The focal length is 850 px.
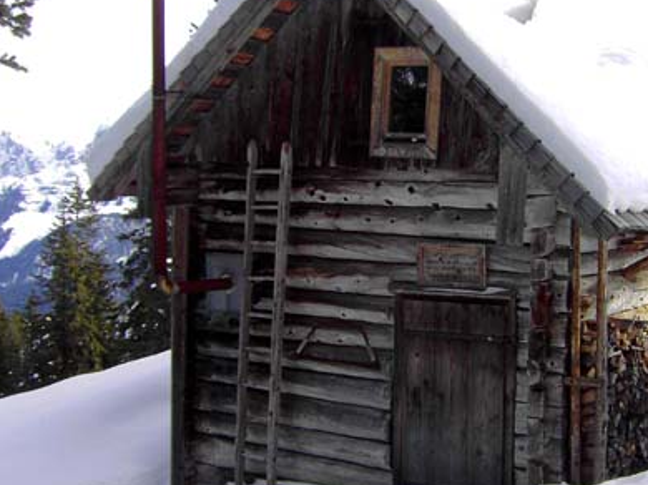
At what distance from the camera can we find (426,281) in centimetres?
883

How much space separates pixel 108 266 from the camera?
4124cm

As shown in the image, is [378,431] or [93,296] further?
[93,296]

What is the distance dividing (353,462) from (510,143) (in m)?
3.97

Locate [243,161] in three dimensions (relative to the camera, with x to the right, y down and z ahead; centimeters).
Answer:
(-93, -94, 995)

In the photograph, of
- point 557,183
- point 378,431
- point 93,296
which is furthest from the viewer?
point 93,296

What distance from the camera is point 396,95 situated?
29.7 ft

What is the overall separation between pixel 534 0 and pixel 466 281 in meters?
3.97

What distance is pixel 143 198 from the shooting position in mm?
9878

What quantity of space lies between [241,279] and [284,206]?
1.22 meters

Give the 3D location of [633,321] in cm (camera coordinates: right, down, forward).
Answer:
(345, 88, 940)

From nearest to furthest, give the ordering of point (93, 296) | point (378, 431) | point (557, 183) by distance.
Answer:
point (557, 183)
point (378, 431)
point (93, 296)

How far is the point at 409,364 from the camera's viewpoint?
9012 mm

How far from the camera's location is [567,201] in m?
7.27

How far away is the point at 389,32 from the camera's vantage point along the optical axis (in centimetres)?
893

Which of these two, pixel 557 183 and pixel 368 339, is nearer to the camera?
pixel 557 183

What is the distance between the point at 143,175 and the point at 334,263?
7.97ft

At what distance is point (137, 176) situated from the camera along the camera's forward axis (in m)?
10.1

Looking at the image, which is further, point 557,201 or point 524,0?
point 524,0

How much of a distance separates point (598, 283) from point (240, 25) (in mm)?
4602

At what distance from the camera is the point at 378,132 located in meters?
9.01

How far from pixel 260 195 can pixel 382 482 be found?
3.46 m

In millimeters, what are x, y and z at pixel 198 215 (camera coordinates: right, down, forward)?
(-1512, -334, 10389)
